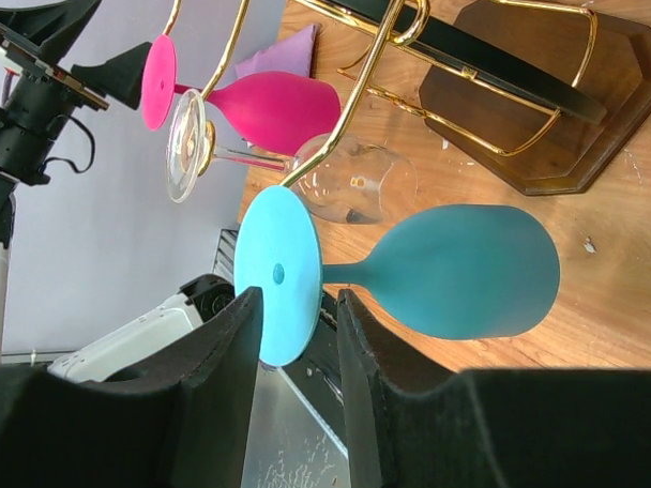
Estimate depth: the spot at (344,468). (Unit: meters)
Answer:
I'd estimate 0.520 m.
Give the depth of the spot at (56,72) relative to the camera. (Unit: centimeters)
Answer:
Somewhere near 41.0 cm.
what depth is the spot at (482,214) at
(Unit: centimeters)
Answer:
It's 22.4 cm away.
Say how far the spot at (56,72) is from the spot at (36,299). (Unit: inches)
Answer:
20.9 in or so.
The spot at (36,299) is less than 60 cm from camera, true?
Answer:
no
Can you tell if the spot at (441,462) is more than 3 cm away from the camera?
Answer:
yes
